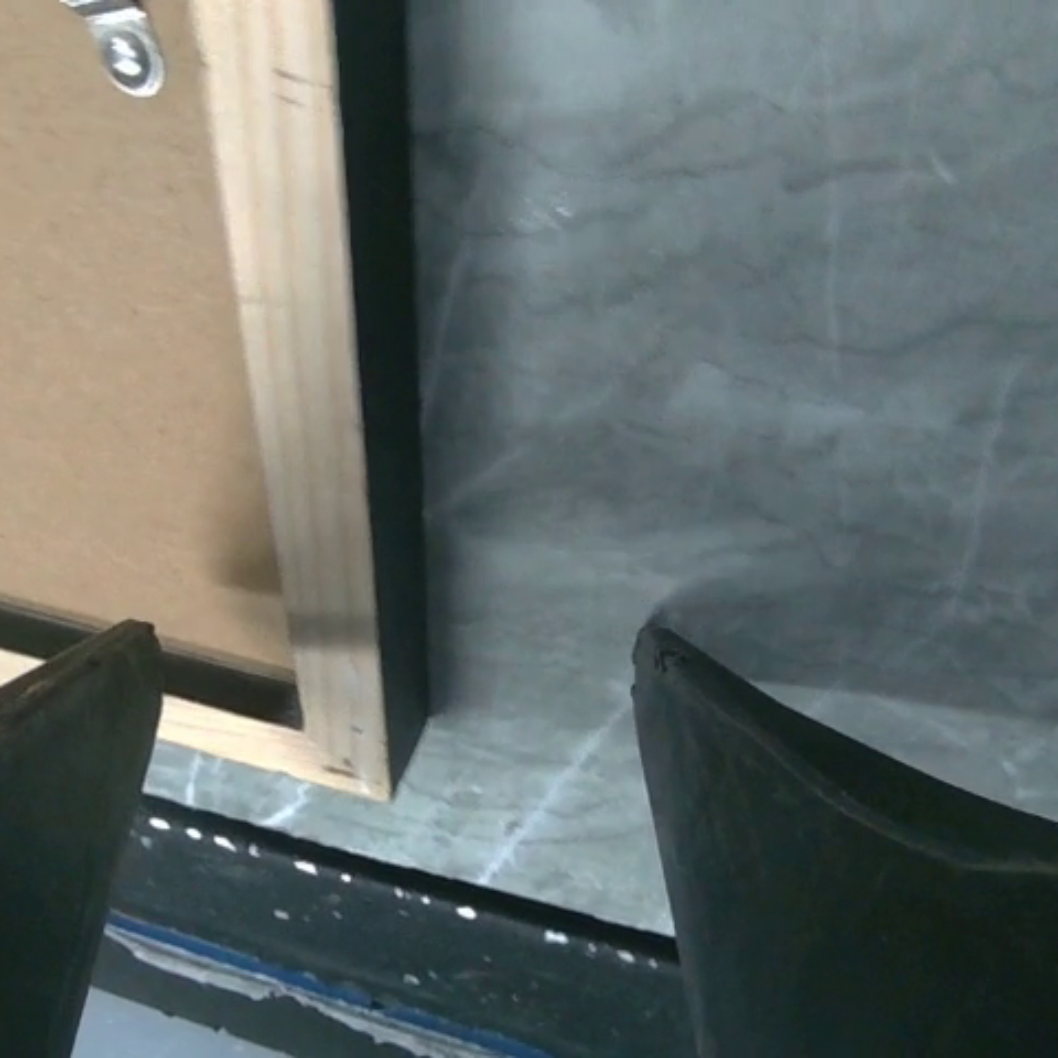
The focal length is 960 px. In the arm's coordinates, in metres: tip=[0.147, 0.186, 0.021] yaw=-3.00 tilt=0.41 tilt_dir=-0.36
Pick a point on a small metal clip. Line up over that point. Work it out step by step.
Small metal clip: at (142, 65)
Where the gripper would land: (392, 644)
Offset right in the picture ≈ -0.029 m
Offset up in the picture ≈ 0.082 m
Picture right, in the arm's axes = (cos(yaw), sin(yaw)) = (cos(-3.00), sin(-3.00)) = (-0.990, -0.141)
Picture up, in the arm's axes = (-sin(yaw), cos(yaw)) = (0.141, -0.990)
Move = offset right × picture right + offset up × picture up = -0.029 × (-0.990, -0.141) + 0.082 × (0.141, -0.990) = (0.040, -0.077) m
Goal = tip + move = (0.147, 0.186) + (0.040, -0.077) = (0.187, 0.109) m
Distance to move = √(0.040² + (-0.077)²) = 0.087 m
Already lined up (within 0.02 m)? 0.087 ≥ 0.02, so no
